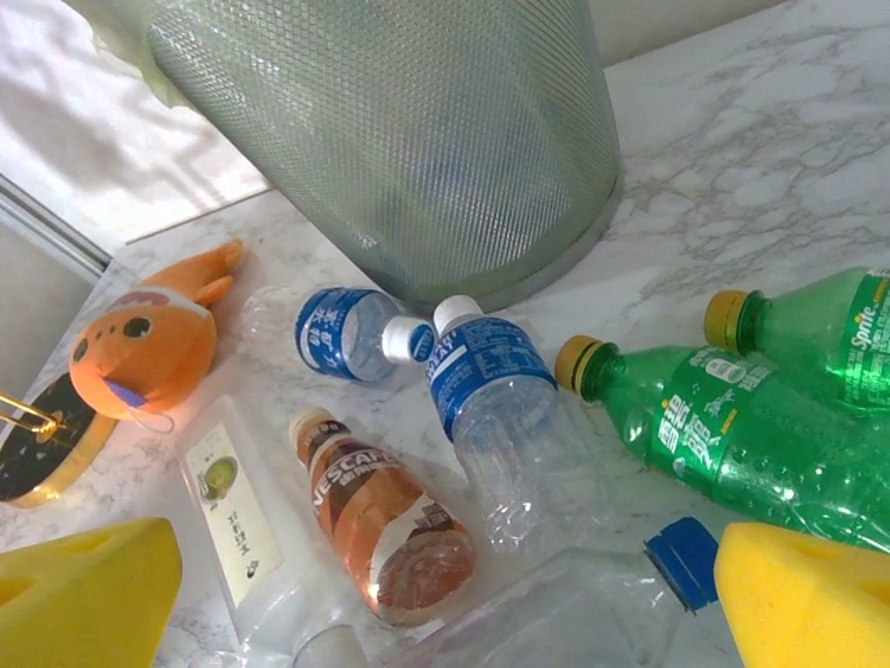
1. Moving the orange plush toy horizontally to reach the green bottle at column 709, row 416: right or left?
Right
2. Is the blue-labelled bottle at column 348, row 333 sitting left or right of the green bottle at column 709, row 416 in the photo?
Left
3. would the green bottle at column 709, row 416 travel farther from the camera or closer to it on its way to the blue-labelled bottle at column 348, row 333?
Farther
4. In terms of width, is the orange plush toy larger than 16 centimetres? True or false?
False
5. From where the camera sits, is the orange plush toy farther or closer than the green bottle at column 709, row 416?
Farther
